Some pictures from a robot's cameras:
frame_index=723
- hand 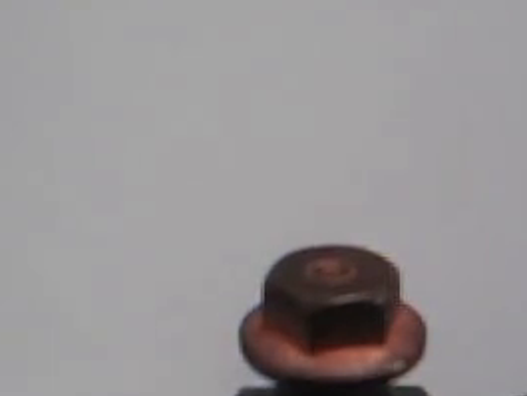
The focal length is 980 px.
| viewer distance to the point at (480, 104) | 76.2 centimetres |
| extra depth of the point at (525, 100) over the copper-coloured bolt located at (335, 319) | 65.9 centimetres |
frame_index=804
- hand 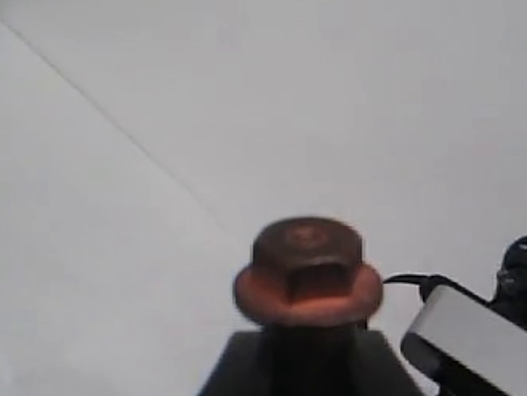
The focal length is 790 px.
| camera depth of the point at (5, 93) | 71.6 centimetres |
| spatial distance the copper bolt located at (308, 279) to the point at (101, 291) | 50.2 centimetres |
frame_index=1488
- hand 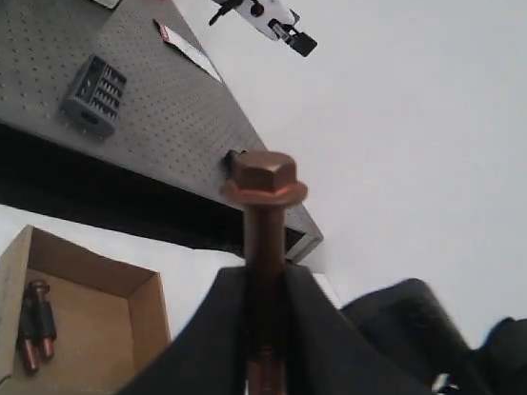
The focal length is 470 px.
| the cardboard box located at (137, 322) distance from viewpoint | 49.4 centimetres |
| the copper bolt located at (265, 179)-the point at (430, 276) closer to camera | the copper bolt located at (265, 179) |
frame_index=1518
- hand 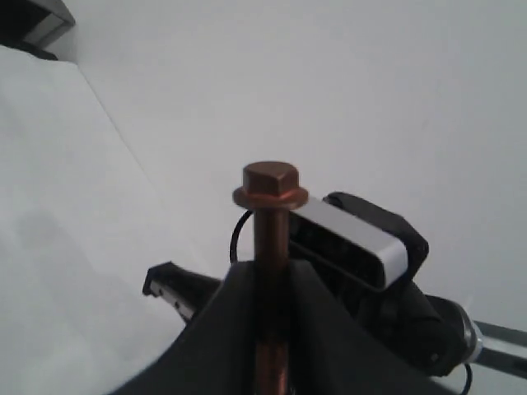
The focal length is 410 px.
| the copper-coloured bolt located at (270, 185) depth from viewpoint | 9.8 centimetres |
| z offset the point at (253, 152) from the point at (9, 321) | 37.9 centimetres |
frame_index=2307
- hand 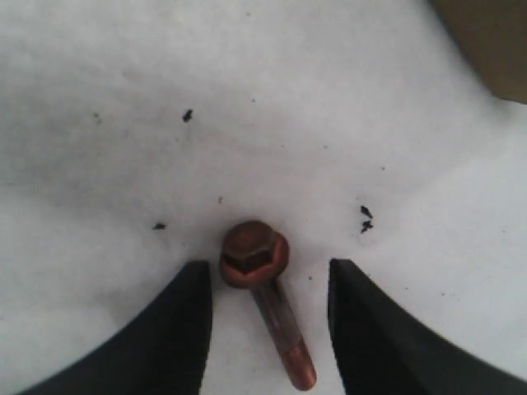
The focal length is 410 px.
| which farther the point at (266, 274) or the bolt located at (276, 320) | the bolt located at (276, 320) |
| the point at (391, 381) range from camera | 6.7 centimetres |
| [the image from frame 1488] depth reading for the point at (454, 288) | 80.4 centimetres |
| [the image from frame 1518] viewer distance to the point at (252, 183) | 10.0 centimetres |
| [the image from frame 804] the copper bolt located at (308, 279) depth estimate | 9.8 centimetres |
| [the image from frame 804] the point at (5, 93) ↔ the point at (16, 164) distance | 10.8 centimetres |
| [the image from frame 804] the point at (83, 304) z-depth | 55.6 centimetres |
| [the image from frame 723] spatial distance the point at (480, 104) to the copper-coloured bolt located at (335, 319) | 69.0 centimetres |
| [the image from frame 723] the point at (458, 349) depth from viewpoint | 76.0 centimetres |
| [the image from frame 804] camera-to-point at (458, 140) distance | 71.2 centimetres |
